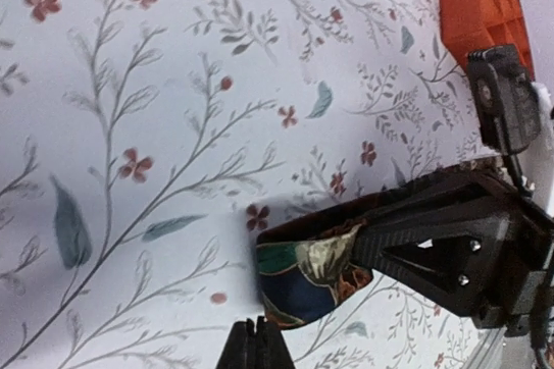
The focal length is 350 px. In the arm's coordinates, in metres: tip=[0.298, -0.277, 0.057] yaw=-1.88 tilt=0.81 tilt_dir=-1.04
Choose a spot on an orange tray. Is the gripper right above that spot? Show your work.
Orange tray: pixel (481, 14)
Where the gripper would land: (182, 293)
Gap right in the image: about 0.272 m
Gap up in the image: about 0.215 m
Image right, in the arm's axes = (cos(yaw), sin(yaw)) = (cos(-1.88), sin(-1.88)) = (-0.304, -0.953)
Image up, in the arm's axes = (-sin(yaw), cos(yaw)) = (0.953, -0.304)
Move = gap right * image right + gap up * image up = 0.272 * (-0.304, -0.953) + 0.215 * (0.953, -0.304) = (0.122, -0.325) m
New position = tip + move = (0.298, -0.277) + (0.122, -0.325) = (0.420, -0.602) m
Length of the move = sqrt(0.122^2 + (-0.325)^2) = 0.347 m
Lined up (within 0.02 m)? 0.347 >= 0.02, so no
